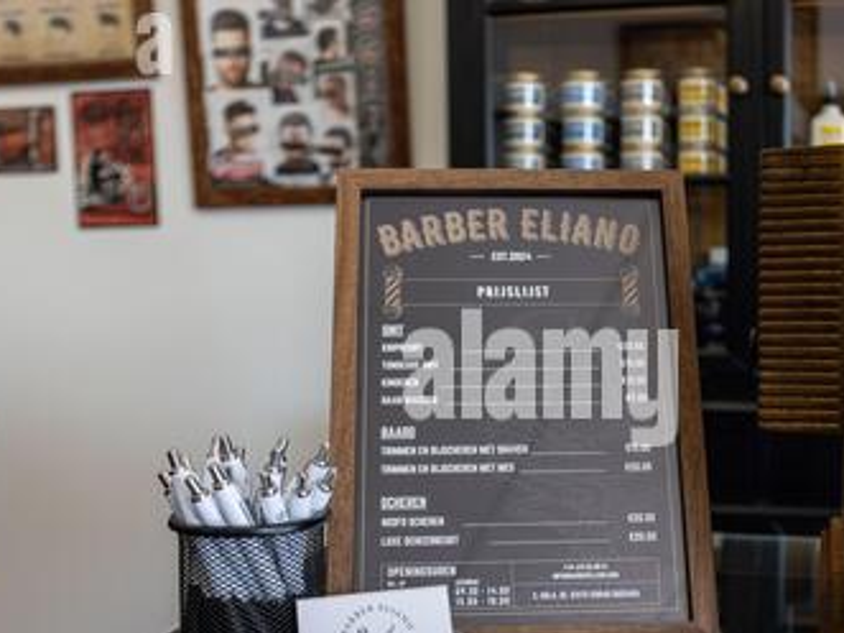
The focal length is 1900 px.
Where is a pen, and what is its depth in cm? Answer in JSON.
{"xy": [182, 488], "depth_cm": 110.0}
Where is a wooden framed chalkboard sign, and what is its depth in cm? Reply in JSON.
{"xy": [523, 407], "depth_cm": 120.4}
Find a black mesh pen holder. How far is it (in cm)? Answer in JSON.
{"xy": [246, 608], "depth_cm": 110.0}
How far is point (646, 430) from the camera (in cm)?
120.4
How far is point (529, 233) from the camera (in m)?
1.234
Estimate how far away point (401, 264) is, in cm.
122.4
